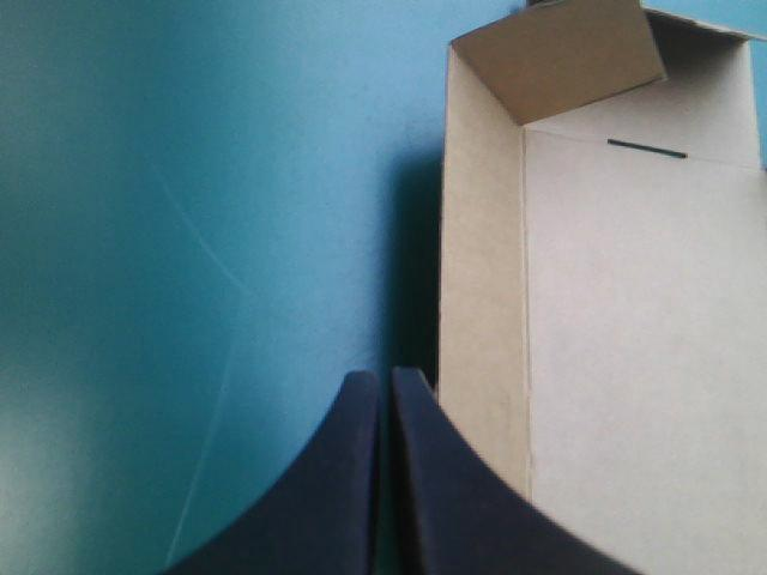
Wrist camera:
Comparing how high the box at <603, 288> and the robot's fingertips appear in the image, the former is higher.
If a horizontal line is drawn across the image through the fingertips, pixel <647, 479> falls below it.
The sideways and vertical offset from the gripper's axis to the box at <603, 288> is 0.13 m right and 0.07 m down.
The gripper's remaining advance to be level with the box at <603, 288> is 0.22 m.
